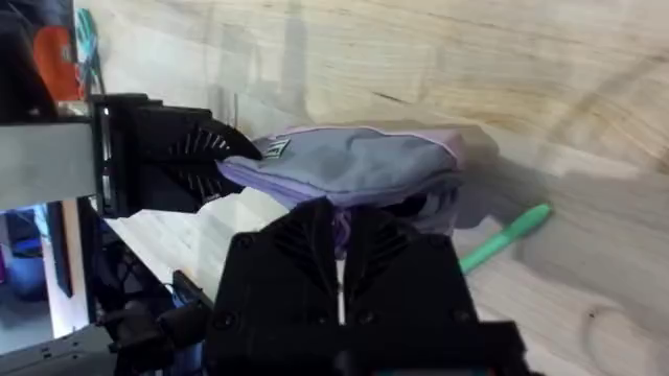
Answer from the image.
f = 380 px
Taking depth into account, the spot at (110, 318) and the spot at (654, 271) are 60.0 cm apart.
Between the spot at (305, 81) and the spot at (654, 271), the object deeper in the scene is the spot at (305, 81).
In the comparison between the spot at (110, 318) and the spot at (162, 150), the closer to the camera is the spot at (162, 150).
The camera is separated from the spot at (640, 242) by 21.9 cm.
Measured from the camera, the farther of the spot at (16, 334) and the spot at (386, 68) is the spot at (16, 334).
